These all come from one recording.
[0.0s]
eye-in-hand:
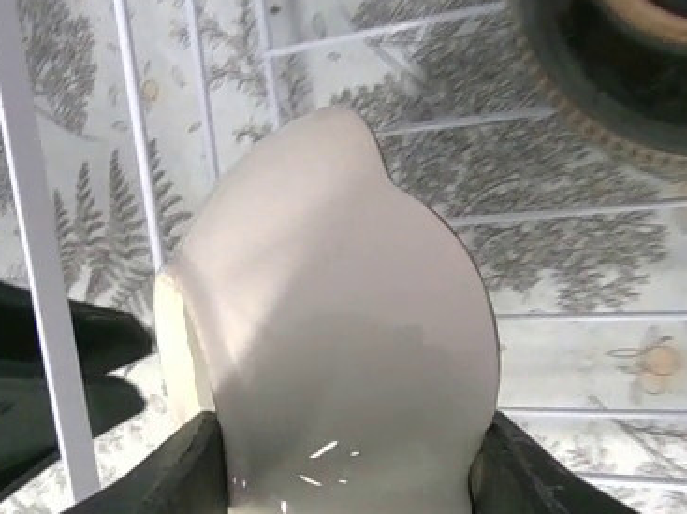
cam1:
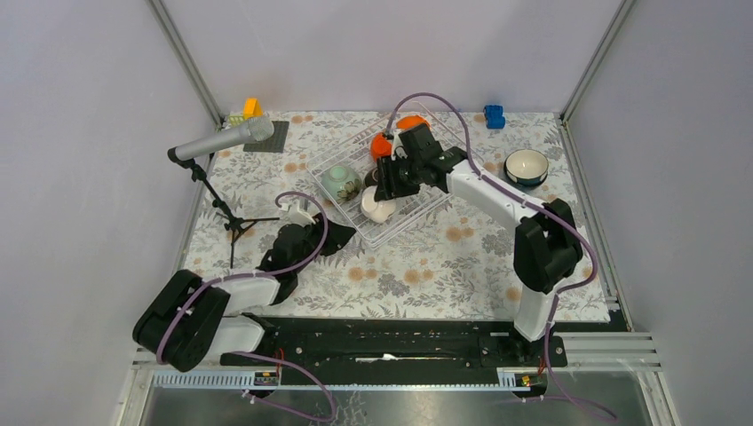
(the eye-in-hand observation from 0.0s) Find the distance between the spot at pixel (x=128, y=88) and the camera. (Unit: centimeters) 32.8 cm.
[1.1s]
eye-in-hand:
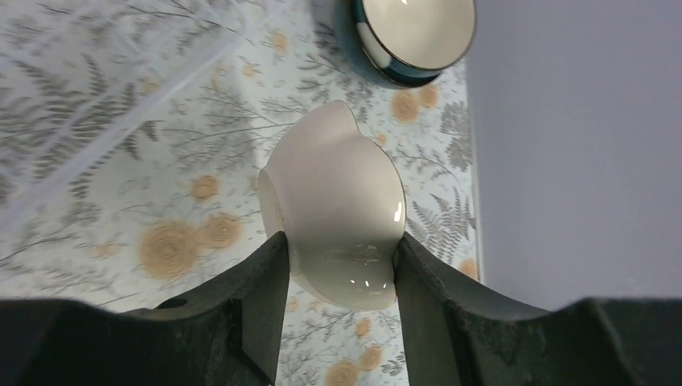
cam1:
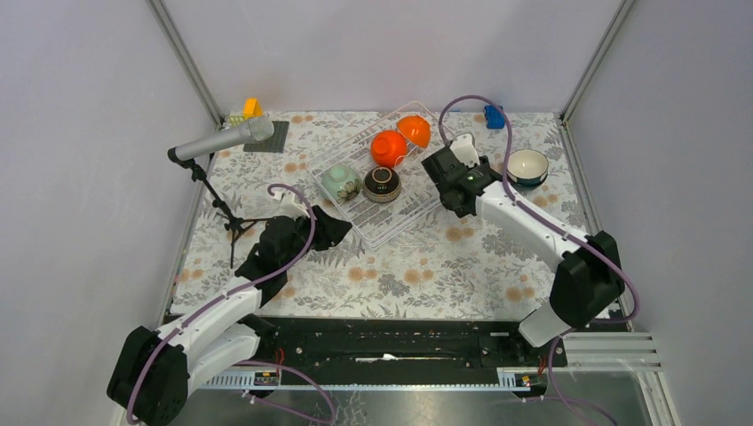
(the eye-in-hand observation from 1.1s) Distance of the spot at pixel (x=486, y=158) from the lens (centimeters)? 47.5 cm.
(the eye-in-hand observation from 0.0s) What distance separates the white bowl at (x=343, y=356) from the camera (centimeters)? 13.3 cm.
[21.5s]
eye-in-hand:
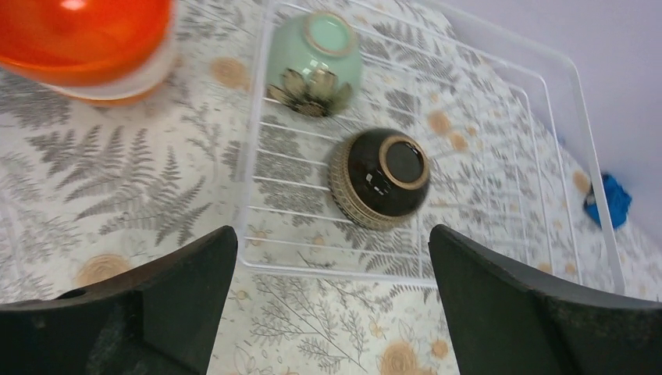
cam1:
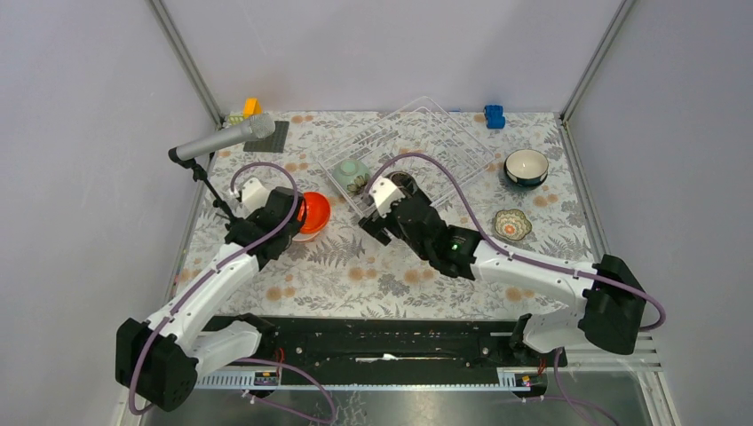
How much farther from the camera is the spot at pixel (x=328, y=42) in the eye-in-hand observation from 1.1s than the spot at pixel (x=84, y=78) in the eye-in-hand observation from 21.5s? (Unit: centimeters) 15.5 cm.
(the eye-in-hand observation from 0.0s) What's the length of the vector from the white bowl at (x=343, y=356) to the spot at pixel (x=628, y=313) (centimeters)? 15.0 cm.
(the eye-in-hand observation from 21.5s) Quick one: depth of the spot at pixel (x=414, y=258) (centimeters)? 39.7 cm.
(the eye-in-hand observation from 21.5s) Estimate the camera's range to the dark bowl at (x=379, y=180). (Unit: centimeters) 31.5 cm.
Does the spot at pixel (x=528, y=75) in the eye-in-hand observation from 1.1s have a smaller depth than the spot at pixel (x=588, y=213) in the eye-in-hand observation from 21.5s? Yes.
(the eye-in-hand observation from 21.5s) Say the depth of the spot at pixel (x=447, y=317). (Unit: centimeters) 12.7 cm.
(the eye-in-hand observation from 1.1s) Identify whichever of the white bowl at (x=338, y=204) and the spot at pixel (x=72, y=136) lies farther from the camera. The spot at pixel (x=72, y=136).
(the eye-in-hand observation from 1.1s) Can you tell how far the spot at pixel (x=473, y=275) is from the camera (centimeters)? 47.5 cm.
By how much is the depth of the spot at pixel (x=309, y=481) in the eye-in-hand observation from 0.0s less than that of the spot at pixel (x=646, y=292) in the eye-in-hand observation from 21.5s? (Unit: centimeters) 40.6 cm.
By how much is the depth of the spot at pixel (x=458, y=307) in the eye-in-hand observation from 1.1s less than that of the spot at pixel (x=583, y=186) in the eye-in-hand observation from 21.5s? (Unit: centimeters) 49.4 cm.
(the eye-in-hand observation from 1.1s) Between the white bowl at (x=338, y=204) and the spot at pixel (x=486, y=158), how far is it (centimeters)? 39.9 cm.
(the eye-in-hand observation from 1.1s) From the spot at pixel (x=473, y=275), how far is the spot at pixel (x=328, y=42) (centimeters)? 35.0 cm.
